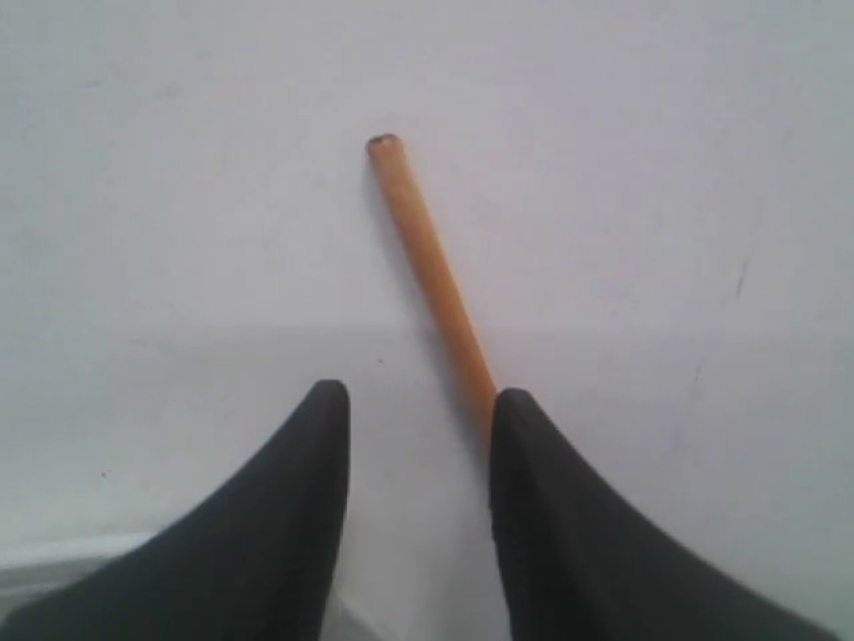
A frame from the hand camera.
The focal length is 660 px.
Q1. how should u move the fingers to reach the chopstick (side, height, depth)
I need it in centimetres.
A1. Travel 0.1 centimetres to the right, 2.8 centimetres up and 3.1 centimetres forward.

